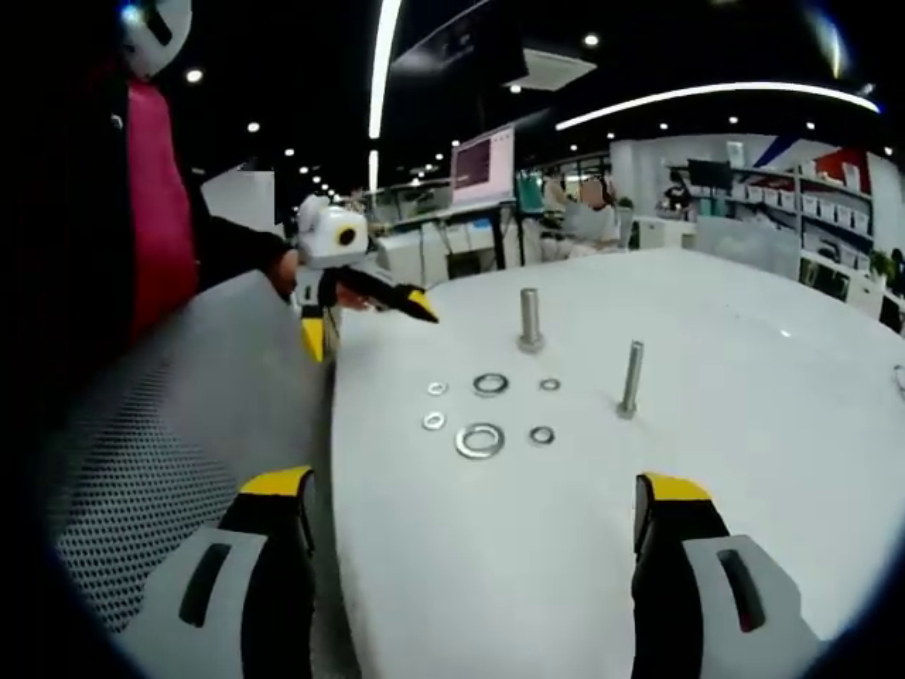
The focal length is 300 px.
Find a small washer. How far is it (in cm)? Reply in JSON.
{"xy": [491, 382], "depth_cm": 28.4}
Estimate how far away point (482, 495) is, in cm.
16.9
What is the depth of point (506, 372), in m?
0.297
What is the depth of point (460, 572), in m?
0.123
